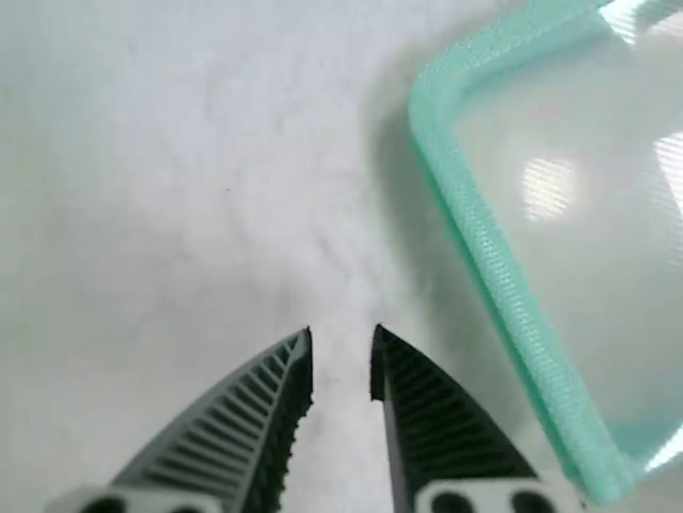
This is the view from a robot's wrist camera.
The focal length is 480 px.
<question>Tell me how far into the scene the spot at pixel 598,184 sits, measured from the camera. I need it in centimeters.</question>
<answer>Around 15.5 cm.</answer>
<question>Tell me how far into the scene the spot at pixel 528,247 sits, measured from the camera. I need it in centimeters.</question>
<answer>Around 15.6 cm.</answer>
<question>Tell me how far into the scene the spot at pixel 208,161 sits, measured from the camera. I need it in centimeters.</question>
<answer>Around 16.2 cm.</answer>
<question>Tell me how far into the scene the spot at pixel 180,279 sits, measured from the camera. I need it in centimeters.</question>
<answer>Around 16.3 cm.</answer>
